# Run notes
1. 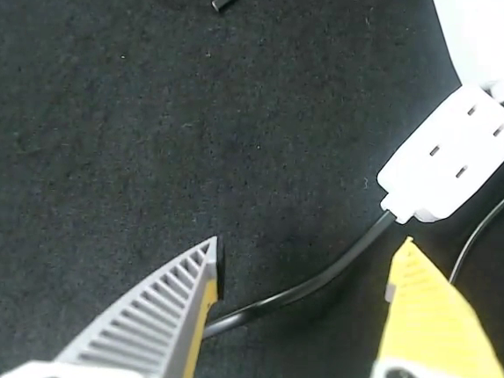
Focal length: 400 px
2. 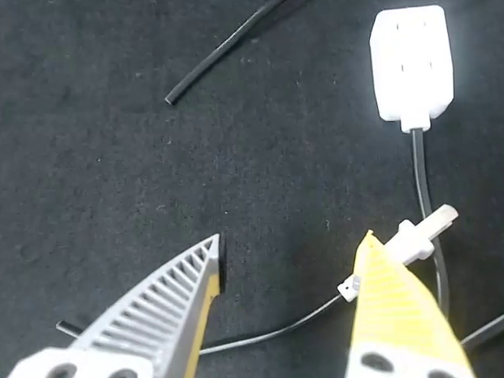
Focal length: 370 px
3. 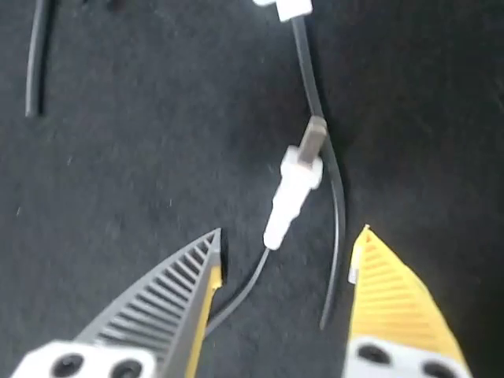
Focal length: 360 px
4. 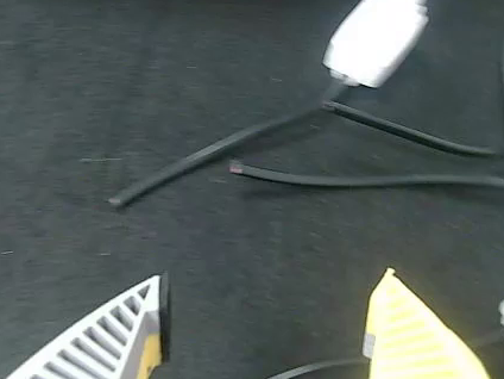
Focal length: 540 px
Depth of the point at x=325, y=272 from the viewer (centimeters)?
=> 22.4 cm.
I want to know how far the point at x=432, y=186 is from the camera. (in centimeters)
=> 25.5 cm.
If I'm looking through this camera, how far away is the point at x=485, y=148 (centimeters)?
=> 27.1 cm.
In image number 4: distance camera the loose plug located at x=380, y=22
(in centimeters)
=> 27.5 cm.
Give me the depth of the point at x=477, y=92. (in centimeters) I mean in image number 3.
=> 13.4 cm.
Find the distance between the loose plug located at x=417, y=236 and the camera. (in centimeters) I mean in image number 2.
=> 14.0 cm.
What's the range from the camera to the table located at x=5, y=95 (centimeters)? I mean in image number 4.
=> 24.6 cm.
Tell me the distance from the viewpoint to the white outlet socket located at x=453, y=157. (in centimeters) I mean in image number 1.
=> 15.1 cm.
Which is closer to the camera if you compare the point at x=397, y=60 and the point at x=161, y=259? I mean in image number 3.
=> The point at x=397, y=60.
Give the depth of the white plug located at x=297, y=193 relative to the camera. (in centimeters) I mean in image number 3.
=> 13.8 cm.
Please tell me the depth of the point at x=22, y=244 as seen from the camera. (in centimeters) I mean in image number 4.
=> 21.0 cm.
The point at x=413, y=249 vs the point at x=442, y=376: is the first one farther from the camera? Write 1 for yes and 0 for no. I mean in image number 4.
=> 1
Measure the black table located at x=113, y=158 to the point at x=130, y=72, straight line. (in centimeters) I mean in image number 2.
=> 5.1 cm.
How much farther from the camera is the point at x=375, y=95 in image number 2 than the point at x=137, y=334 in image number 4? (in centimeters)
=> 7.7 cm.
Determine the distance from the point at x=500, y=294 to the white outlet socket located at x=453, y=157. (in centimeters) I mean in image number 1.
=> 5.8 cm.
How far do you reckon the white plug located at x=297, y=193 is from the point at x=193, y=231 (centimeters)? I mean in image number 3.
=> 5.2 cm.
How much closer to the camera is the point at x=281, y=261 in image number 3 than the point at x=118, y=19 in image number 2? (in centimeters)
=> 5.9 cm.
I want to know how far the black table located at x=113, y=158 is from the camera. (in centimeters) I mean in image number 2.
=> 18.9 cm.
